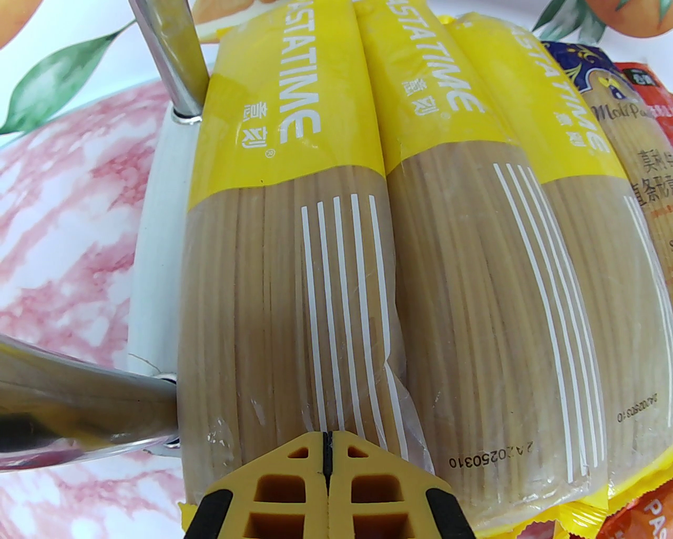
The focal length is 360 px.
Pixel x=337, y=326 lies at roughly 10 cm from the camera.
Pixel x=302, y=182 lies at roughly 11 cm from the camera.
Pixel x=404, y=336 has a depth from the camera of 10 cm.
Between pixel x=458, y=120 and pixel x=477, y=417, the object deeper in the scene is pixel x=458, y=120.
